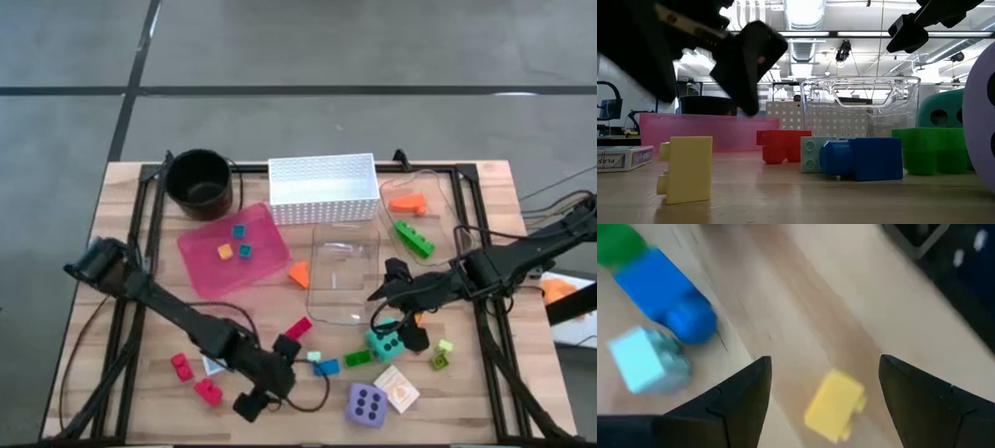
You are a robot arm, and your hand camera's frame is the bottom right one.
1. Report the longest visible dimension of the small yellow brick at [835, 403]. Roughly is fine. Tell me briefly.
Estimated 3 centimeters.
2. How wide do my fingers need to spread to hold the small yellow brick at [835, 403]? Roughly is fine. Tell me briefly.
Something like 2 centimeters.
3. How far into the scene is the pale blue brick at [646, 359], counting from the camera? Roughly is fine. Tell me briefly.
It's roughly 13 centimeters from the lens.
